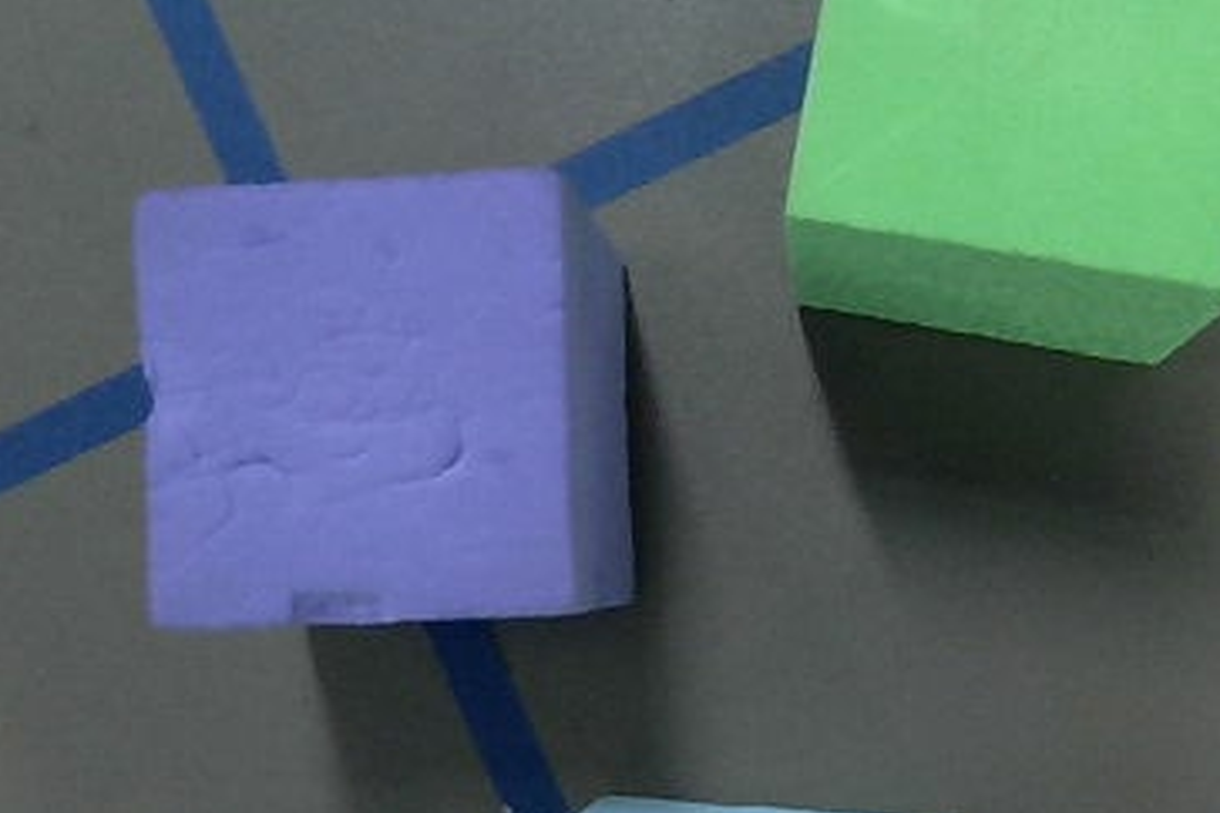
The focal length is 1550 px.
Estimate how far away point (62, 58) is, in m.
0.28
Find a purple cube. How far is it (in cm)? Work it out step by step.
Position in the image: (381, 364)
Edge pixels: (376, 179), (394, 618)
Span in pixels = √((394 - 376)² + (618 - 179)²) = 439 px
Physical span ≈ 5.9 cm
Distance = focal length × physical span / span in pixels = 1550 × 5.9 / 439 = 20.8 cm
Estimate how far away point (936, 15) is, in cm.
20.2
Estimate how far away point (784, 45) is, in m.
0.26
